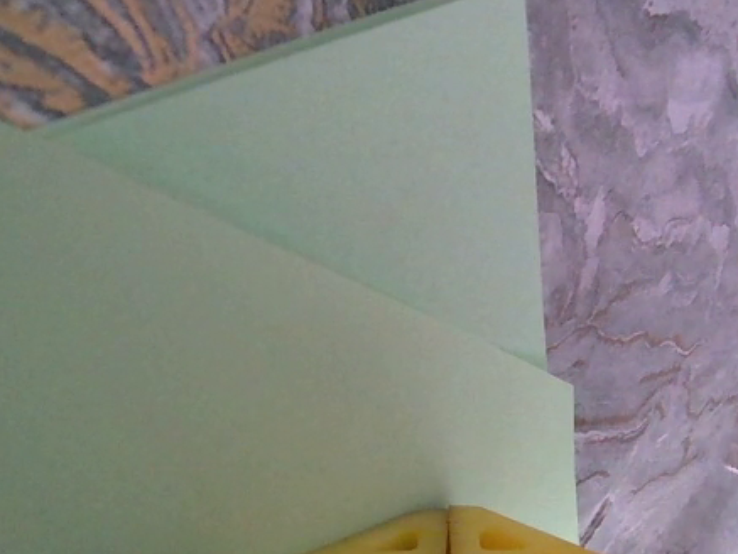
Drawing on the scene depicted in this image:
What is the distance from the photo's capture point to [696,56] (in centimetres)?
11.3

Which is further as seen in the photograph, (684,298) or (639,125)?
(684,298)

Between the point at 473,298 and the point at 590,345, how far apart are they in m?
0.04

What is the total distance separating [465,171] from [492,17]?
0.02 metres

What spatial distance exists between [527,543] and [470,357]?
0.078ft

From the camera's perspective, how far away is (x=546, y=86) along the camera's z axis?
3.37 inches

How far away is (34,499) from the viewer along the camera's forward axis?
56 millimetres

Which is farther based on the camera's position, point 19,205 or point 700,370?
point 700,370

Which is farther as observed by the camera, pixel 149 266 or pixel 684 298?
pixel 684 298

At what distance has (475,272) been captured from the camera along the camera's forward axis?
0.08m

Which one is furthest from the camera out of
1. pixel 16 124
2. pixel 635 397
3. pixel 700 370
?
pixel 700 370

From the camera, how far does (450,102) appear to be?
73 mm

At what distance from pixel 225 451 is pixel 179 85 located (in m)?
0.03

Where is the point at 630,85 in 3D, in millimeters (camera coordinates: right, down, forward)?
(41, -30, 100)

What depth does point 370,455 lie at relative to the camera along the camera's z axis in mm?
78

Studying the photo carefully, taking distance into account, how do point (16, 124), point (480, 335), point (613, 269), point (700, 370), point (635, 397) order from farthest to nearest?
point (700, 370) → point (635, 397) → point (613, 269) → point (480, 335) → point (16, 124)

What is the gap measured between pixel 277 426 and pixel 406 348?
18mm

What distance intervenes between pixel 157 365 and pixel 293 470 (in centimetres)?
2.0

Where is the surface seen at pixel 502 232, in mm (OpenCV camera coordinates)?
(17, -6, 84)

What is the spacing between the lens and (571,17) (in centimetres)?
8.5

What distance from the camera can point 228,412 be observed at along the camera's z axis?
0.212ft

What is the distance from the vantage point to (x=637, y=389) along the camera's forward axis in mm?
133

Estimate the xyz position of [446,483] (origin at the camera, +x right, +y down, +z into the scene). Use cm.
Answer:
(1.1, 2.8, 8.8)
